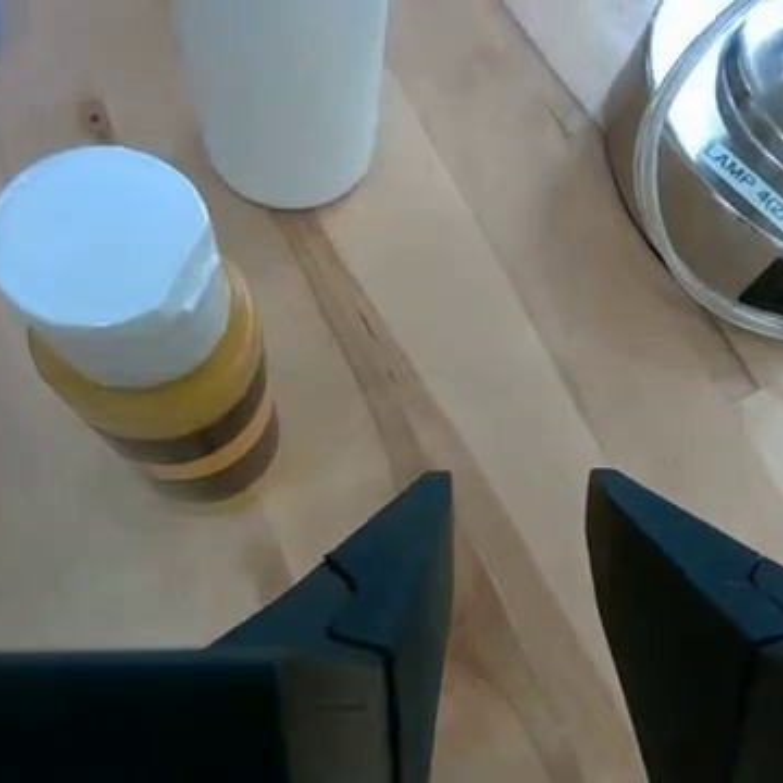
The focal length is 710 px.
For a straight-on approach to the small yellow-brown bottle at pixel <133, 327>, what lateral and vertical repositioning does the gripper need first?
Move 5.2 cm to the left and 3.2 cm up.
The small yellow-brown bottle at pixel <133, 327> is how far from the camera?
8.7 cm from the camera.
